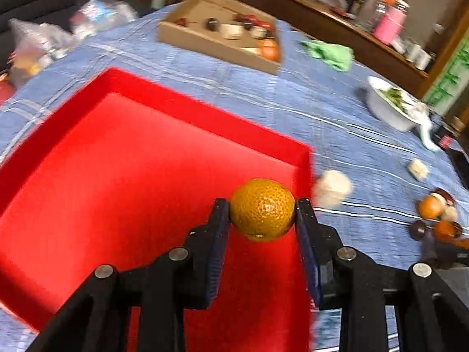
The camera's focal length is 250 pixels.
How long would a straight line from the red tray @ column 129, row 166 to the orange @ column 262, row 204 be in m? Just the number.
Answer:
0.14
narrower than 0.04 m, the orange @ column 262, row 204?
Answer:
Yes
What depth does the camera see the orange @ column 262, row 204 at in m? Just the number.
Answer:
0.11
